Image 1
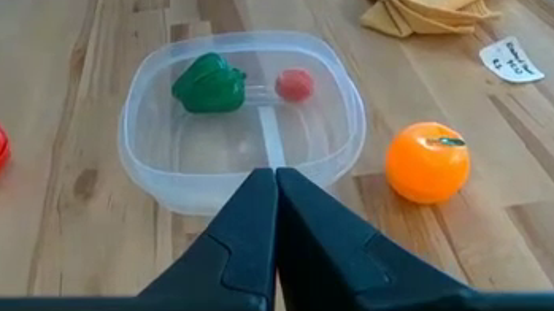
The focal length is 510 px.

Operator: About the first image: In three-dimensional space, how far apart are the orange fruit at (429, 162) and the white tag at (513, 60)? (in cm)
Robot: 20.6 centimeters
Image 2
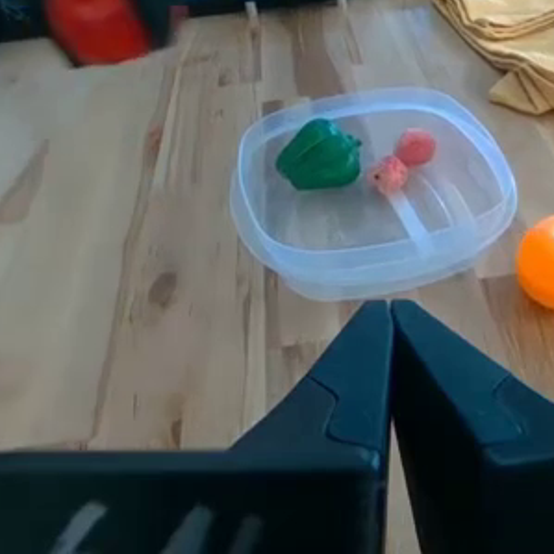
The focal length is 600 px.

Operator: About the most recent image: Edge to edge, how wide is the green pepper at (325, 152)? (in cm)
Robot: 5.4 centimeters
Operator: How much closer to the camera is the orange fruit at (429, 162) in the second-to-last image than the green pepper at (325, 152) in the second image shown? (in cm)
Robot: 9.1 centimeters
